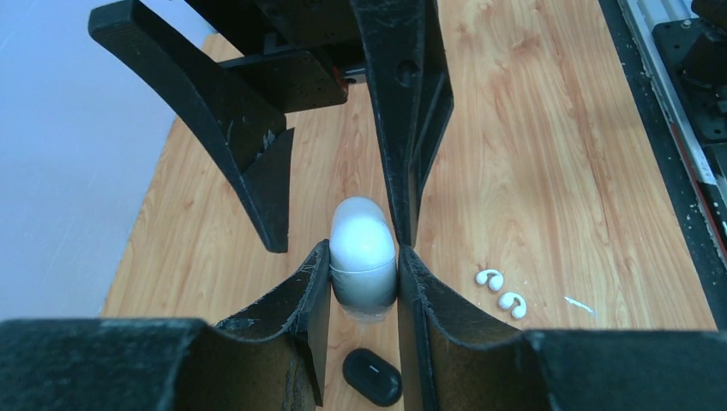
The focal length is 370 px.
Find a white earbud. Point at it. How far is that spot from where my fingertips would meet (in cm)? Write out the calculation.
Where the fingertips would meet: pixel (366, 252), depth ≈ 14.9 cm
White earbud: pixel (511, 297), depth ≈ 38.0 cm
Ahead = object depth - fingertip depth = 38.0 - 14.9 = 23.1 cm
Right of the fingertips ≈ 14.7 cm
Down from the fingertips ≈ 7.4 cm
Distance = √(ahead² + right² + down²) = √(23.1² + 14.7² + 7.4²) = 28.4 cm
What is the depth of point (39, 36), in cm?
44.3
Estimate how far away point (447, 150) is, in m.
0.494
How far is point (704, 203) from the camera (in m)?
0.394
